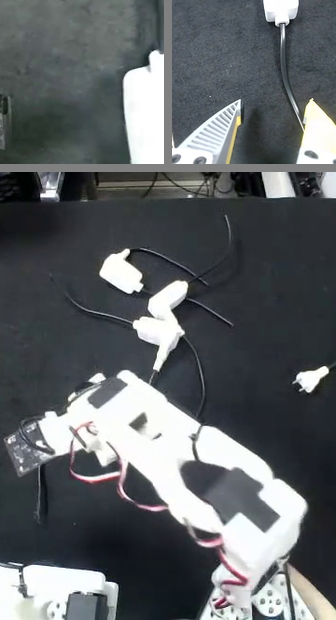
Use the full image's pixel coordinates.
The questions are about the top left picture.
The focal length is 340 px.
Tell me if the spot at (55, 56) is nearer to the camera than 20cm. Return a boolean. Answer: true
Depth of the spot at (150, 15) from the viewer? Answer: 12.3cm
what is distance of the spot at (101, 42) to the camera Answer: 12.3cm
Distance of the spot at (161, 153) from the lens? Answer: 12.7cm
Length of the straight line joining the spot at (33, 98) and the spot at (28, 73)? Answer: 1.1cm
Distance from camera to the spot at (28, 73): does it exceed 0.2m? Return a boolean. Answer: false
